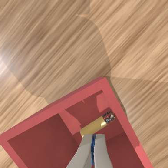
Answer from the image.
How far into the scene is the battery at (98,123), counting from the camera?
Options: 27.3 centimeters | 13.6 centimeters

13.6 centimeters

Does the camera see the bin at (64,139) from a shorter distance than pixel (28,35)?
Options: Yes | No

Yes

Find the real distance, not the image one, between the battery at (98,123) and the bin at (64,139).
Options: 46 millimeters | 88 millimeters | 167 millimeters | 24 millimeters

46 millimeters

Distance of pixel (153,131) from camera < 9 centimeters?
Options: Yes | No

No

